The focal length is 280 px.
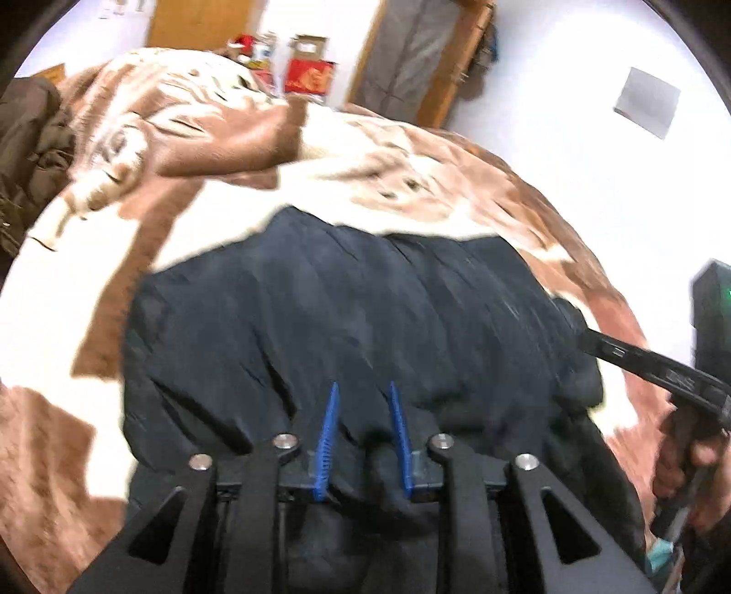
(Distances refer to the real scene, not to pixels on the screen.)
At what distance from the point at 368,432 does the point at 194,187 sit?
418mm

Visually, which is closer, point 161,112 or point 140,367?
point 140,367

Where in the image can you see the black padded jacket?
[357, 315]

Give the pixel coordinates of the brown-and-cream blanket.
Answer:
[60,293]

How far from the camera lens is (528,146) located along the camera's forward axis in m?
1.339

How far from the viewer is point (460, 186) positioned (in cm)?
59.5

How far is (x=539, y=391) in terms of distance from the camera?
203mm

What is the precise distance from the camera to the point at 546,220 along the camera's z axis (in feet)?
1.926

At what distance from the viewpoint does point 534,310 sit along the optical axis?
0.231 m

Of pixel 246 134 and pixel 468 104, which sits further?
pixel 468 104

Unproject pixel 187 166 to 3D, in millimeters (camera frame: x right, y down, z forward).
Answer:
(-294, -250, 359)

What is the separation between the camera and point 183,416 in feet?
0.461

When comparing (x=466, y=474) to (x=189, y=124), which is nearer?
(x=466, y=474)

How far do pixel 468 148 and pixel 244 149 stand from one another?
2.436 ft

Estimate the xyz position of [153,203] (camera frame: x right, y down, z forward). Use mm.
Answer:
(-302, -161, 302)

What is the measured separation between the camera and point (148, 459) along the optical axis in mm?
120

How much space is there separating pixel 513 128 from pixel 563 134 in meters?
0.466

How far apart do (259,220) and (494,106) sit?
7.398ft

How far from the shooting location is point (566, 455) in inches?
7.86
